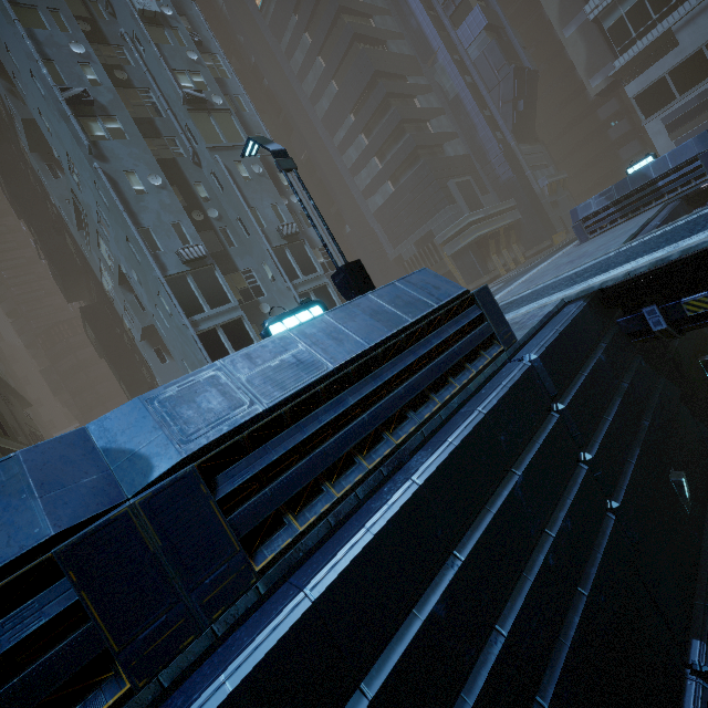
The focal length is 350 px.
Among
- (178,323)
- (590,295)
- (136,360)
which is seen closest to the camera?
(590,295)

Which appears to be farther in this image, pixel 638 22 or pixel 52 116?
pixel 638 22

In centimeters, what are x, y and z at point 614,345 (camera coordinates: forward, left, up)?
(757, -557, 18)

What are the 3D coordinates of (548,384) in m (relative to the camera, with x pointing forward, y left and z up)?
(5.80, -3.18, -0.50)

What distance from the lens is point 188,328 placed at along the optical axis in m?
16.7

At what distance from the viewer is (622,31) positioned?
3344cm

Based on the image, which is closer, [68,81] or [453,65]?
[68,81]

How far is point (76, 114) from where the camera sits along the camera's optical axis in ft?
54.8

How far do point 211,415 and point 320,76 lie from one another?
150 ft

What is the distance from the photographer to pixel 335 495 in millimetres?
3705

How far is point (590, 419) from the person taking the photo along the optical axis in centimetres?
611

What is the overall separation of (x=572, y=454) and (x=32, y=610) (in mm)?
6385

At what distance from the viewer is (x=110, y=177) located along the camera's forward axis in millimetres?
16719

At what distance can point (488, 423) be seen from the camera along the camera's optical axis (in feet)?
15.3

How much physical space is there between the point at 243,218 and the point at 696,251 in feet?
64.0

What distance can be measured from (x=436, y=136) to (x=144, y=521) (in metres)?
41.8

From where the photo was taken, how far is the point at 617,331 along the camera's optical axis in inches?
311

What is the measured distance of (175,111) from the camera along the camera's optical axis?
67.6ft

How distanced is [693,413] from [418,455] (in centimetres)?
1005

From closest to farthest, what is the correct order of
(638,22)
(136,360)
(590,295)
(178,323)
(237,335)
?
(590,295), (178,323), (237,335), (136,360), (638,22)

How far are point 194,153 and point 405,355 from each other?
72.3 ft

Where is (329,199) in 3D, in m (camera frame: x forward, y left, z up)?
(40.38, 2.84, 17.60)

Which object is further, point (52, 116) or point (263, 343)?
point (52, 116)
